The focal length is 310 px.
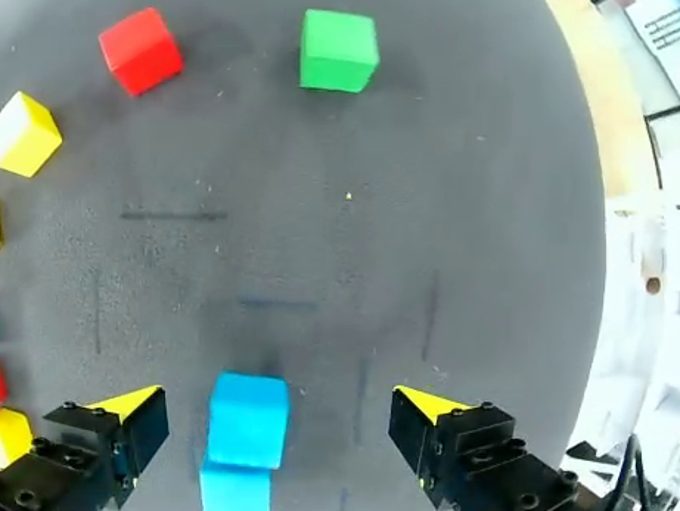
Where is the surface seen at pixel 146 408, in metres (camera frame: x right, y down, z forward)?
(-0.059, 0.048, 0.075)

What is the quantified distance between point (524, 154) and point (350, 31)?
12.5 cm

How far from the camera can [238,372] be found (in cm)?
12.8

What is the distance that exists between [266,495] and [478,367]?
0.127 metres

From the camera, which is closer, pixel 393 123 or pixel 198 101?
pixel 198 101

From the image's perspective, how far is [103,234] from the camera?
11.5cm

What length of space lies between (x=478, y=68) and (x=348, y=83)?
0.098 m

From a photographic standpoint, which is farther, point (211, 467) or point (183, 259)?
point (183, 259)

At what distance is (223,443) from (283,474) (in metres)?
0.056

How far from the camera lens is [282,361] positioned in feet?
0.435

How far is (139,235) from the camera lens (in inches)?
4.70

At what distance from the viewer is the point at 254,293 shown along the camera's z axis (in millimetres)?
130

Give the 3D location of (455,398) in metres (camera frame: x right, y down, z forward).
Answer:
(0.067, 0.076, 0.152)

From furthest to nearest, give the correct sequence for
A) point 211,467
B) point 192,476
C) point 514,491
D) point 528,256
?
1. point 528,256
2. point 192,476
3. point 211,467
4. point 514,491

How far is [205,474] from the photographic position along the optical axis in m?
0.095

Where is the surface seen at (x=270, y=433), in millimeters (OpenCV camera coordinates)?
(-24, 67, 102)

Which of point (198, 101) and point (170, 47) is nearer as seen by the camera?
point (170, 47)

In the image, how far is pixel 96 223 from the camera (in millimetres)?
114

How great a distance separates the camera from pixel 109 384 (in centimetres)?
11.3

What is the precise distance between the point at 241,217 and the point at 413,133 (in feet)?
0.310

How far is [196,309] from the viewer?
12.5cm

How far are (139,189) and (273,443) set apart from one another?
0.411 feet

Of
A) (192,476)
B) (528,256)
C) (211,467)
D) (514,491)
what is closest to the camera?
(514,491)
